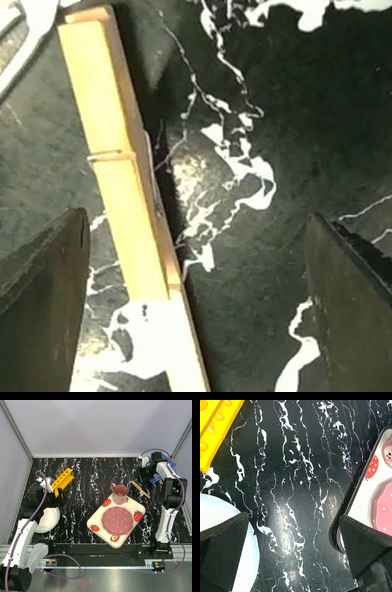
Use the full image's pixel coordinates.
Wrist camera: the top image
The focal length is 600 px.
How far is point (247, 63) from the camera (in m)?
0.171
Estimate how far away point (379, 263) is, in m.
0.105
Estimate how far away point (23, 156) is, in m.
0.196
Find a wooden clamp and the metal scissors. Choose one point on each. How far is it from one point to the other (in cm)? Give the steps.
Wooden clamp: at (121, 151), depth: about 17.0 cm
Metal scissors: at (34, 4), depth: about 17.6 cm
Difference in the image plane: about 5.1 cm
Depth difference = 17.6 - 17.0 = 0.6 cm
Total distance = sqrt(difference in the image plane^2 + depth difference^2) = sqrt(5.1^2 + 0.6^2) = 5.1 cm
